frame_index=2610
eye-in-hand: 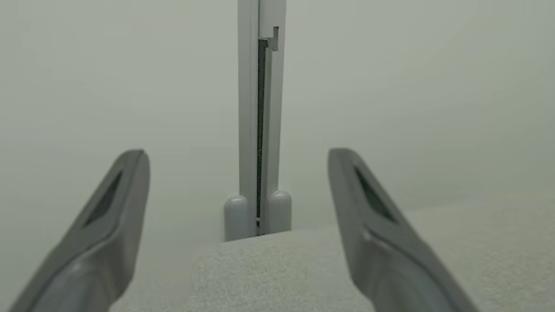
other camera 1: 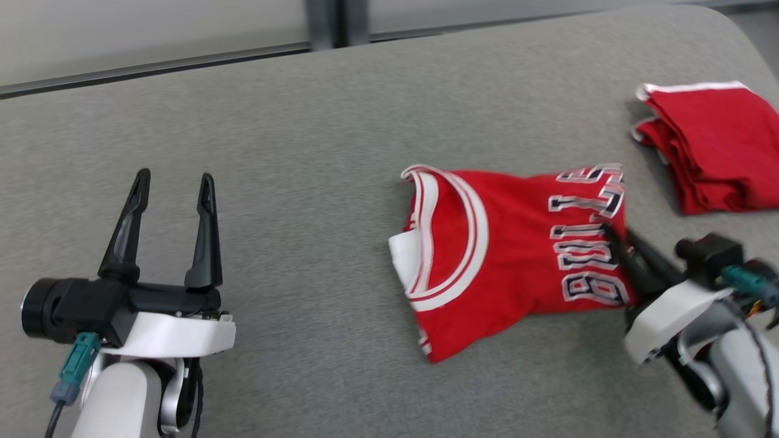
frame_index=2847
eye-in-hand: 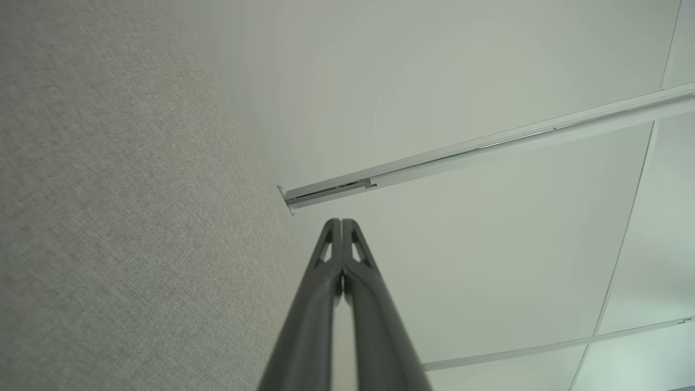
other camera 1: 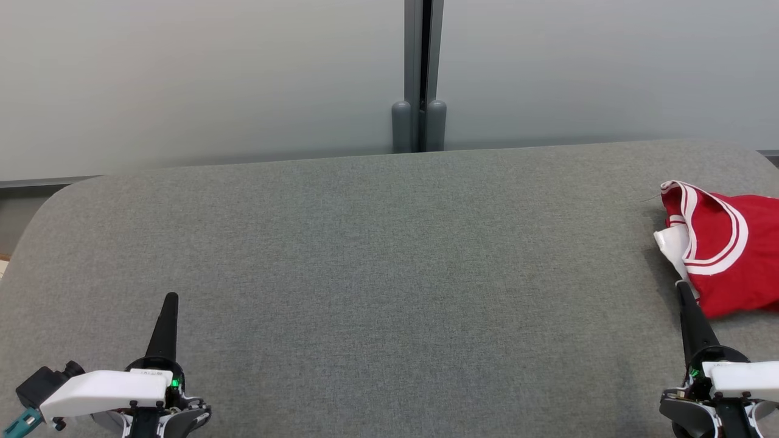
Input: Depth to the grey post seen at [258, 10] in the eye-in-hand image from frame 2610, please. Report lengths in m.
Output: The grey post seen at [258, 10] in the eye-in-hand image from frame 2610 sits about 0.630 m away.
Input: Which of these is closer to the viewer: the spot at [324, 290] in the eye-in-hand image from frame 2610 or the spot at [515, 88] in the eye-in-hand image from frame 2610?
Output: The spot at [324, 290] in the eye-in-hand image from frame 2610 is nearer.
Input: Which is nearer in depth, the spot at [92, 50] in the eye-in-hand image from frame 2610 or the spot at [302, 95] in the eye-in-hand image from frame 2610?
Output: Going with the spot at [92, 50] in the eye-in-hand image from frame 2610.
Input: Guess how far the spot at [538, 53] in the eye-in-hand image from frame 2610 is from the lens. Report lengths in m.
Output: Close to 0.804 m.
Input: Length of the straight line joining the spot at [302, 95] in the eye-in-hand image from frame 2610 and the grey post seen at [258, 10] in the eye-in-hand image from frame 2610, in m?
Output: Somewhere around 0.148 m.
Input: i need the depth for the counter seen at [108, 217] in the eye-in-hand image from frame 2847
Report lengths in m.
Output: The depth is 0.151 m.
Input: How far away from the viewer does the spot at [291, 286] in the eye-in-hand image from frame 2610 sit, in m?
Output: 0.331 m from the camera.
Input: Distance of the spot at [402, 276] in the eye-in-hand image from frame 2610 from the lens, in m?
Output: 0.077 m.
